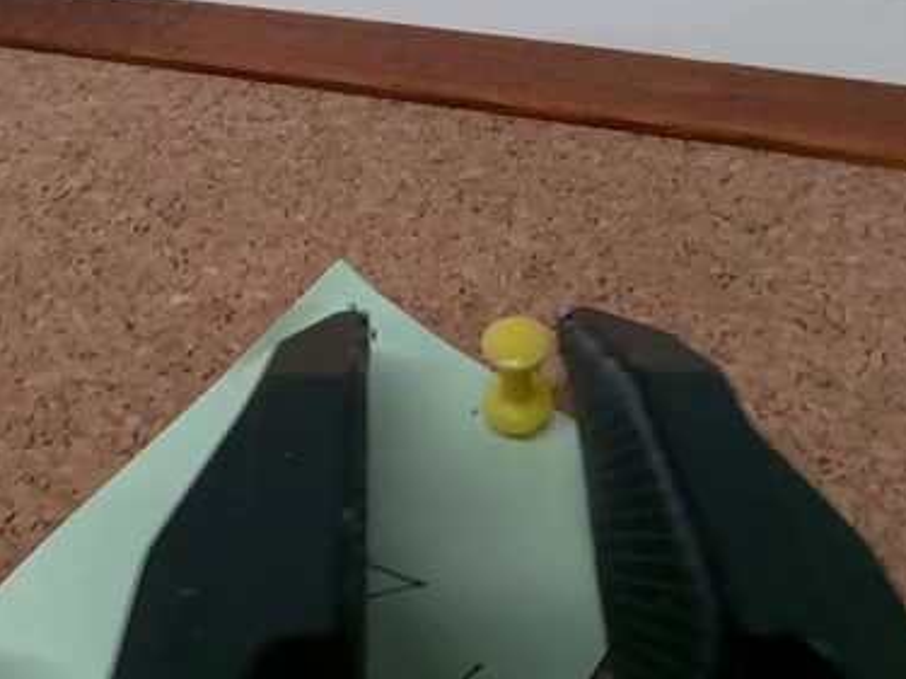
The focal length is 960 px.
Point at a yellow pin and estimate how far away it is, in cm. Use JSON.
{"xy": [520, 373], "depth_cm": 9.9}
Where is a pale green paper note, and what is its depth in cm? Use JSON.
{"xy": [455, 583], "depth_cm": 9.2}
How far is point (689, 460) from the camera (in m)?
0.067
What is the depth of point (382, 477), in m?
0.101
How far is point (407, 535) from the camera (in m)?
0.096
